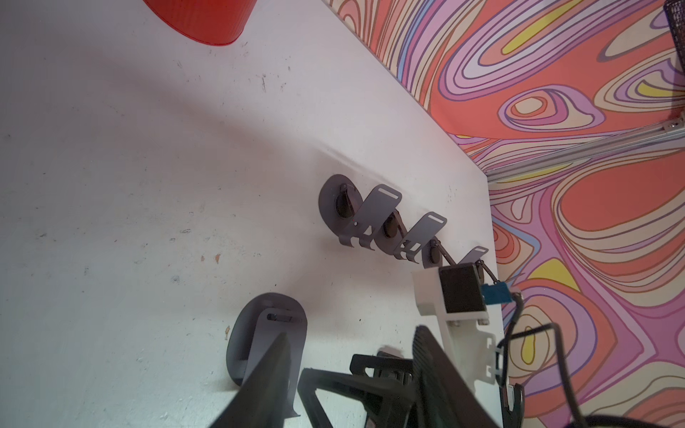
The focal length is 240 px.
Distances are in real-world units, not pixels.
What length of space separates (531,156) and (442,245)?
0.54 m

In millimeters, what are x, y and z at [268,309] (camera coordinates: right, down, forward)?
(-73, 91, 233)

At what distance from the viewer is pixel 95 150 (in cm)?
18.1

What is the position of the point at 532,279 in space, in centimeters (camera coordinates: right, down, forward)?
(57.2, 19.6, 72.6)

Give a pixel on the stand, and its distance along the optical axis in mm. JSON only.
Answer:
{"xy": [267, 334], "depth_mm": 224}

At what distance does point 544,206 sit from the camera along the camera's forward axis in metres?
0.76

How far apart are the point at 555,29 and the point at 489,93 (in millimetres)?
153

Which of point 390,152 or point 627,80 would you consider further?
point 627,80

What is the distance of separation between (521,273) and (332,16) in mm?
835

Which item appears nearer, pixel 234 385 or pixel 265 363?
pixel 265 363

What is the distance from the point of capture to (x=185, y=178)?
0.717ft

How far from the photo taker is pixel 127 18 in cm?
21.0

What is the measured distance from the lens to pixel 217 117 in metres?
0.25

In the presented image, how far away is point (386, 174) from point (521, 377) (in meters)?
0.71

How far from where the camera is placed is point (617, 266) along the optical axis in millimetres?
606

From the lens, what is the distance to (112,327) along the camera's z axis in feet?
0.56

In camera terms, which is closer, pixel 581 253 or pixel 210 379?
pixel 210 379

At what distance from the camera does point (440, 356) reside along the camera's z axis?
7.9 cm
